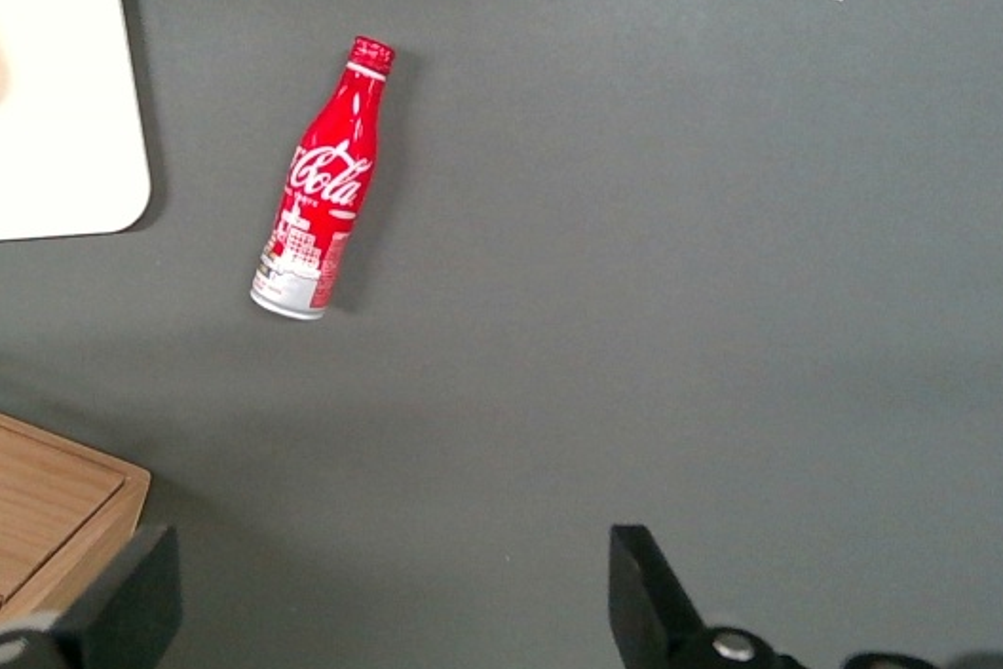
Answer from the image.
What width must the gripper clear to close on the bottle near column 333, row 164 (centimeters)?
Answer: 5 cm or so.
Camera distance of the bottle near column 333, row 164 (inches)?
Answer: About 18 in.
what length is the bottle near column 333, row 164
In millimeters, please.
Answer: I'd guess 186 mm.
